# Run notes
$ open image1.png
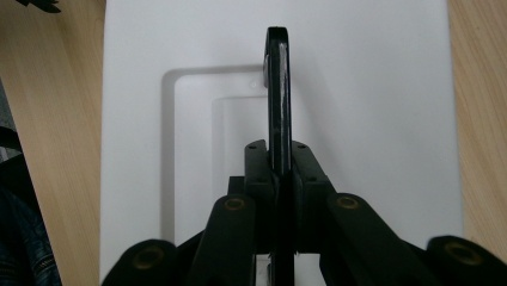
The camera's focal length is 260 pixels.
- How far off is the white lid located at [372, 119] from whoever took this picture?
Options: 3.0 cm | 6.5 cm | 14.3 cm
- 14.3 cm
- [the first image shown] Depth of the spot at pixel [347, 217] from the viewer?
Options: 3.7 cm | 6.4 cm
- 6.4 cm
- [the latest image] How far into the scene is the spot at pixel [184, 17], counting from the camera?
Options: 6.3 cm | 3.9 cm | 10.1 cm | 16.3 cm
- 16.3 cm
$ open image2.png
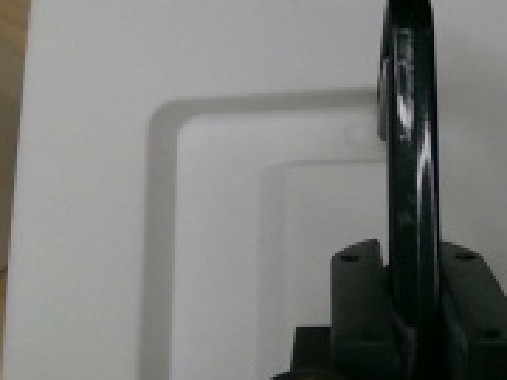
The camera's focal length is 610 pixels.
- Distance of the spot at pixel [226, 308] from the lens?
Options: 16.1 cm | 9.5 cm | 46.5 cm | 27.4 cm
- 16.1 cm
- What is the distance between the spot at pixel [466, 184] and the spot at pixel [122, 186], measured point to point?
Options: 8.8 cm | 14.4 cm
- 8.8 cm
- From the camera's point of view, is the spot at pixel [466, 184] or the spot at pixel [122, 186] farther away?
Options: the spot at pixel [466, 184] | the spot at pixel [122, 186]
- the spot at pixel [122, 186]
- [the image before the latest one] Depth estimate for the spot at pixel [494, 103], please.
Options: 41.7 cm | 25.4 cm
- 25.4 cm
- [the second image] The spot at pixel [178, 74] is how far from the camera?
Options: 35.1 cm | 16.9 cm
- 16.9 cm
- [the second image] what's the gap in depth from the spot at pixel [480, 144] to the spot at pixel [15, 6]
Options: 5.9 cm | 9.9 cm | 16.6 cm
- 16.6 cm
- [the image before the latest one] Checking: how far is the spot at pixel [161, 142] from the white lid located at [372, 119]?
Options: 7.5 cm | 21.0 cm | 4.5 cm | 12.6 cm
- 12.6 cm
